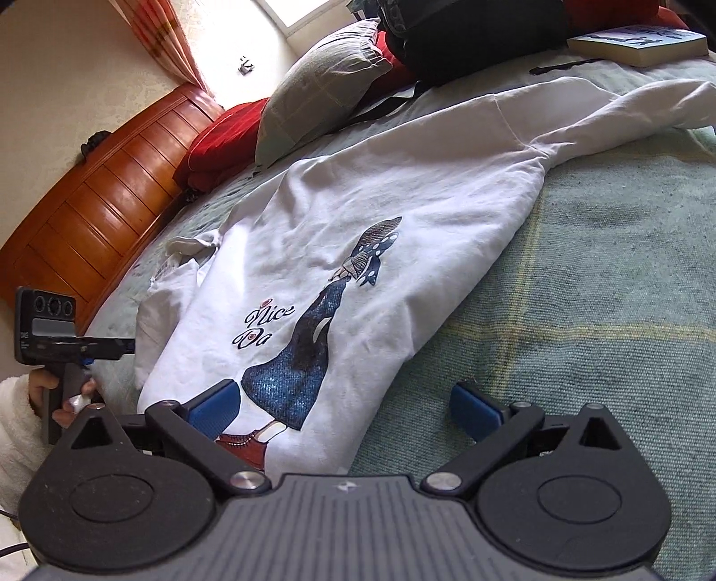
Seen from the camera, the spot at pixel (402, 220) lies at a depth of 21 cm.
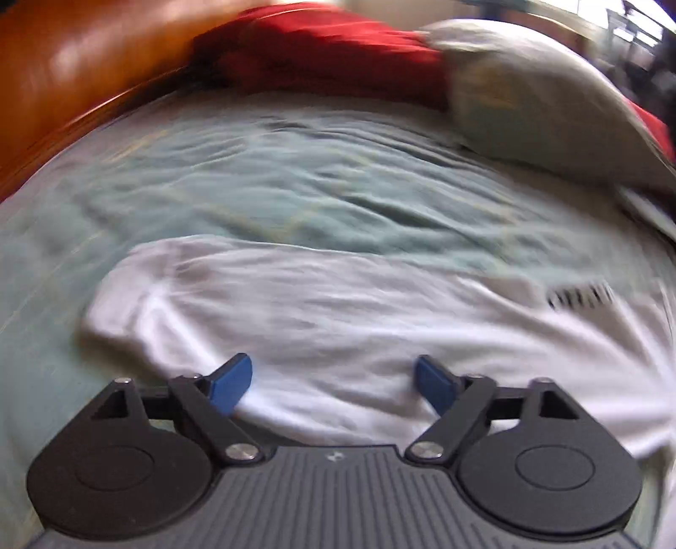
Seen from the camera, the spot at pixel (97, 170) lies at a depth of 35 cm.
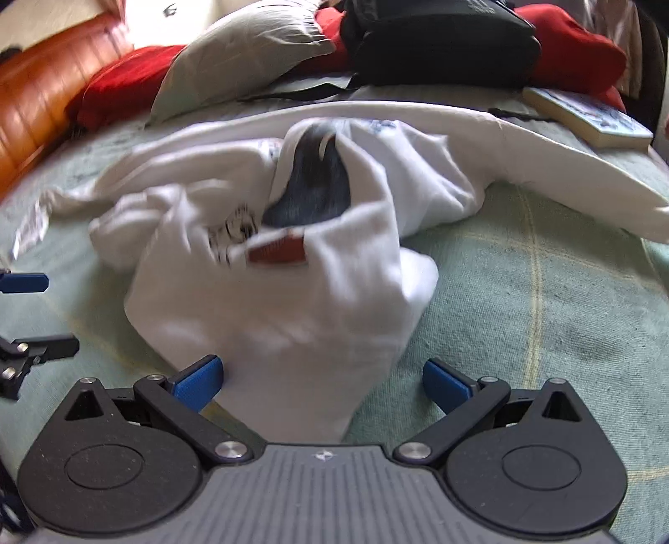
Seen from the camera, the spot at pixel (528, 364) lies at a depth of 14 cm.
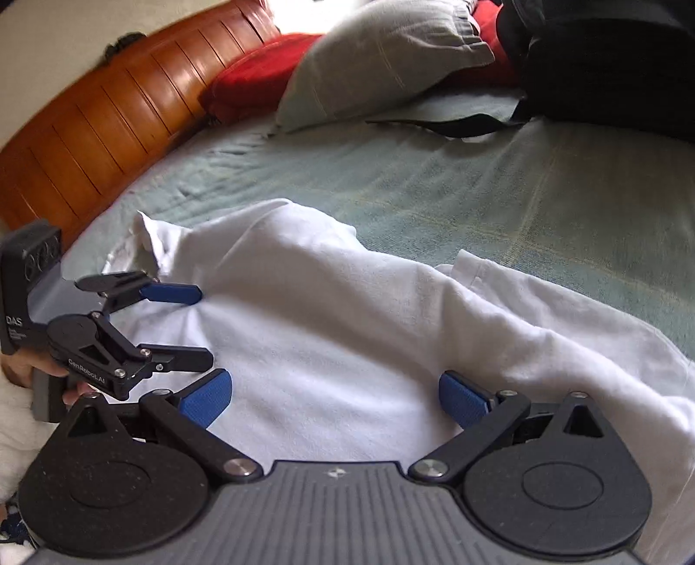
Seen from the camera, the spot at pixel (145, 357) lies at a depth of 18 cm.
